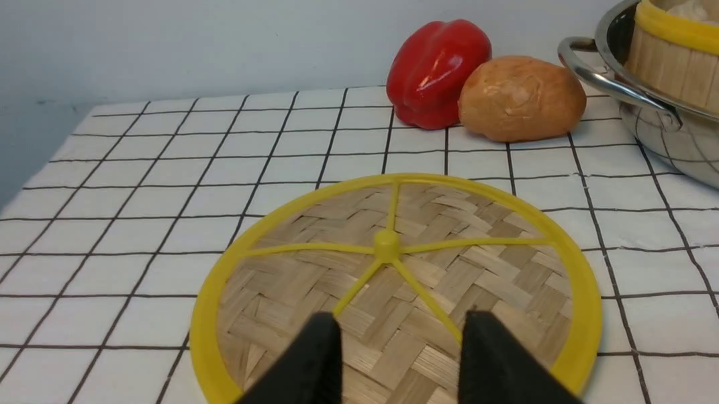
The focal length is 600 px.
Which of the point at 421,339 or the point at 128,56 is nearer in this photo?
the point at 421,339

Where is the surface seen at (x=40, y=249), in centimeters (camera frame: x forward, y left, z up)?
(40.9, 20.8, -3.1)

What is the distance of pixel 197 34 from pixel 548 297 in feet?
1.278

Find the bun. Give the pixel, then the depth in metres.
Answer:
[520, 96], 0.415 metres

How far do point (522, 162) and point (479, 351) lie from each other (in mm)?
355

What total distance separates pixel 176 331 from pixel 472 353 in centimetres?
26.6

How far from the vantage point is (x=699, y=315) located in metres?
0.305

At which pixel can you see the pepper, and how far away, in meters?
[437,70], 0.450 meters

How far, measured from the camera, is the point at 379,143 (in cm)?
48.1

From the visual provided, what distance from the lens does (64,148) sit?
0.521 metres

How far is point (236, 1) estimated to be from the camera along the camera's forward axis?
52.3 cm

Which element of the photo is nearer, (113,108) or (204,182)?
(204,182)

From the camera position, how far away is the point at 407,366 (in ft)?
0.938

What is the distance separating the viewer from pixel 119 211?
0.438 m

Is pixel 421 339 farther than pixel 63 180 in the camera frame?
No

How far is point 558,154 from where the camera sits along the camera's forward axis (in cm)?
44.0

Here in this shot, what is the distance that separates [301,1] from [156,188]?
0.199 meters

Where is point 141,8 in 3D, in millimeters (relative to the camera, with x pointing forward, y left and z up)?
(530, 185, 165)

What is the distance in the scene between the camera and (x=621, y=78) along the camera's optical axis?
0.379 m
